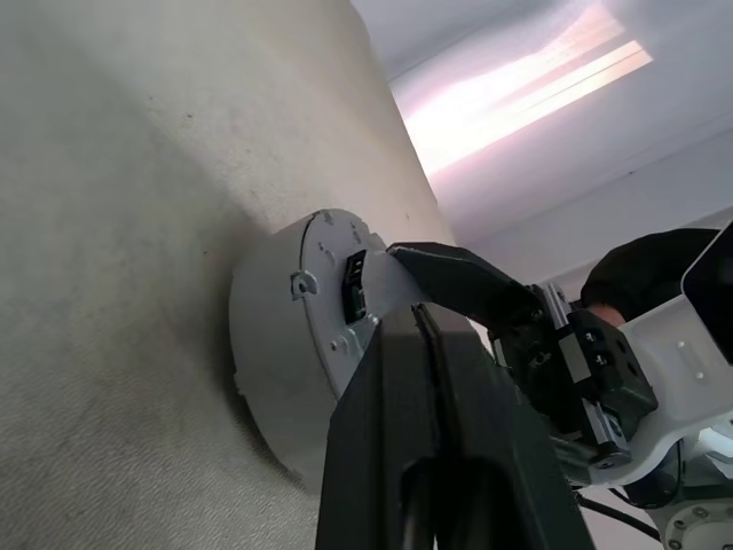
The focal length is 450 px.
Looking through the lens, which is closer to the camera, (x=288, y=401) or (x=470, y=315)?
(x=288, y=401)

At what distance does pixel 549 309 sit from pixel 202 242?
12.7 cm

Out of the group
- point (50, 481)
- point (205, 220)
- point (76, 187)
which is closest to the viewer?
point (50, 481)

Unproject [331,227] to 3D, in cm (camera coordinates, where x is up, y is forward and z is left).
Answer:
(1.7, 15.5, 1.2)

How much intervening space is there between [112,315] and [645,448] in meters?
0.161

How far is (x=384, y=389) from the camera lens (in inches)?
2.58

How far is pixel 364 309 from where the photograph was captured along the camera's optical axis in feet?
0.440

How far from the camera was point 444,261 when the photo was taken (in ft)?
0.559

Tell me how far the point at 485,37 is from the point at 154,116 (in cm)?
90.7

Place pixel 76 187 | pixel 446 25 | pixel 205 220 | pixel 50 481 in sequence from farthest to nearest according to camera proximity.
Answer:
pixel 446 25 → pixel 205 220 → pixel 76 187 → pixel 50 481

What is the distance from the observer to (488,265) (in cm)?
17.5

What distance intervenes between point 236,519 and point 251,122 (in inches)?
7.10

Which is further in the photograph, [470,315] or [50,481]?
[470,315]

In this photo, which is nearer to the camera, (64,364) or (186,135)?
(64,364)

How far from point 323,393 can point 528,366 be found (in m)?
0.083

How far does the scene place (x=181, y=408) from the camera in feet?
0.378

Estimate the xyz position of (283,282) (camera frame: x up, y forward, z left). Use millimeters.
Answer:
(-2, 129, 24)

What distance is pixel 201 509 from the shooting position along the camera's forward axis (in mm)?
109

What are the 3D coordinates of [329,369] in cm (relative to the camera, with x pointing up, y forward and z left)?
(-2.4, 11.8, 1.0)

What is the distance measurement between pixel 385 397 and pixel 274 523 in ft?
0.287

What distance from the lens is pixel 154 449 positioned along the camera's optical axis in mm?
104

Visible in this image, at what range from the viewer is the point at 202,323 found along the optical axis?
0.440 ft

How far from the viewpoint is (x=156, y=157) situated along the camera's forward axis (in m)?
0.148
